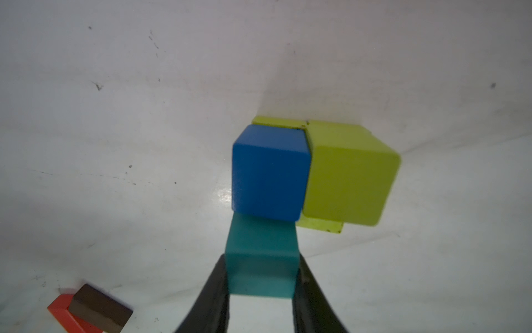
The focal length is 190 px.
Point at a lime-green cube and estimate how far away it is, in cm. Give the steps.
Location: (355, 164)
Edges: (310, 168), (394, 179)
Size in the image = sqrt((394 - 310)**2 + (179 - 168)**2) = 85 px
Real size ~ 3.0 cm
Depth = focal length * real size / size in the image = 190 * 3.0 / 85 = 6.7 cm
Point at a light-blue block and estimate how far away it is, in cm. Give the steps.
Location: (261, 247)
Edges: (225, 251), (299, 262)
Size in the image = sqrt((299 - 225)**2 + (262 - 251)**2) = 75 px
Real size ~ 2.9 cm
Depth = focal length * real size / size in the image = 190 * 2.9 / 75 = 7.3 cm
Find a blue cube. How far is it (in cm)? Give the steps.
Location: (270, 150)
Edges: (232, 168), (308, 176)
Size in the image = sqrt((308 - 232)**2 + (176 - 168)**2) = 76 px
Real size ~ 3.0 cm
Depth = focal length * real size / size in the image = 190 * 3.0 / 76 = 7.5 cm
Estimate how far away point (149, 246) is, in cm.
16.6
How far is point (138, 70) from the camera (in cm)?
11.0
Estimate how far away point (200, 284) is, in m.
0.175
